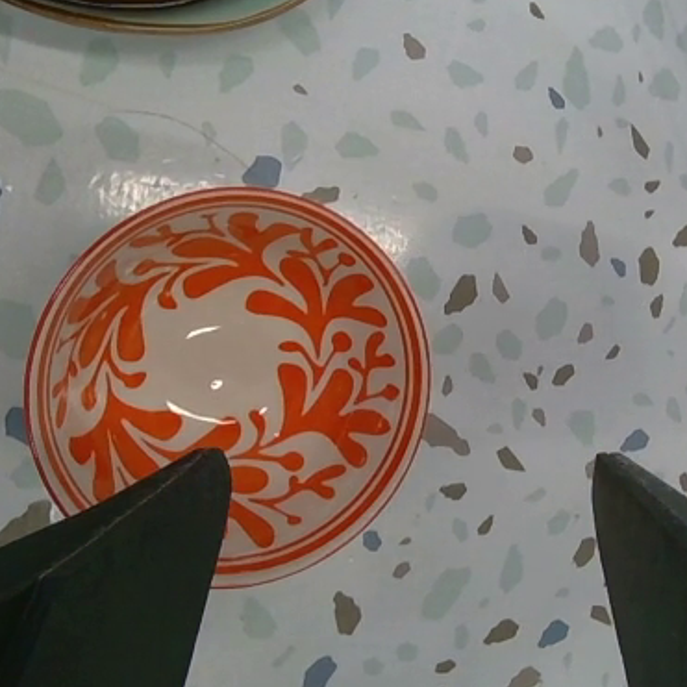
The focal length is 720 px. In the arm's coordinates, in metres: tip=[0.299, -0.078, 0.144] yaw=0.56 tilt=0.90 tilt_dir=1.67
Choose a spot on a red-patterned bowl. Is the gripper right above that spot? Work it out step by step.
Red-patterned bowl: pixel (223, 380)
Going straight down, the gripper lands at: (253, 395)
Gap right in the image ~ -0.010 m
Gap up in the image ~ 0.006 m
Image right, in the arm's axes = (cos(yaw), sin(yaw)) = (cos(0.56), sin(0.56)) = (0.847, 0.531)
Image up, in the arm's axes = (-sin(yaw), cos(yaw)) = (-0.531, 0.847)
Move = gap right * image right + gap up * image up = -0.010 * (0.847, 0.531) + 0.006 * (-0.531, 0.847) = (-0.012, 0.000) m
New position = tip + move = (0.299, -0.078) + (-0.012, 0.000) = (0.287, -0.078) m
Distance to move = sqrt((-0.012)**2 + 0.000**2) = 0.012 m
Lined up (within 0.02 m)? 0.012 < 0.02, so yes
